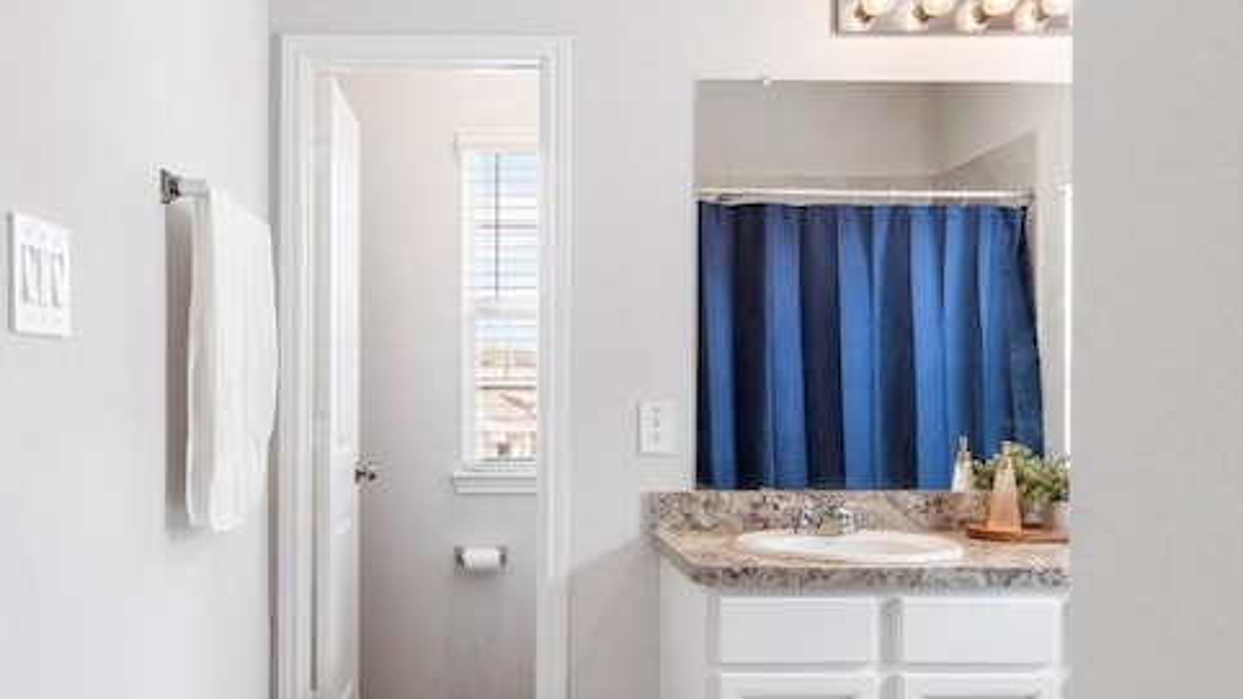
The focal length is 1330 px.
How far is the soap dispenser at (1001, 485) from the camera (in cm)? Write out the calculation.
Edge pixels: (1005, 442), (1005, 538)
Actual span ≈ 23.7 cm
Span in the image = 538 - 442 = 96 px
Depth = focal length * actual span / span in the image = 1330 * 23.7 / 96 = 328.3 cm
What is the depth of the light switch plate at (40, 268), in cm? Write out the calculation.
Edge pixels: (38, 218), (38, 338)
Actual span ≈ 13.7 cm
Span in the image = 338 - 218 = 120 px
Depth = focal length * actual span / span in the image = 1330 * 13.7 / 120 = 151.8 cm
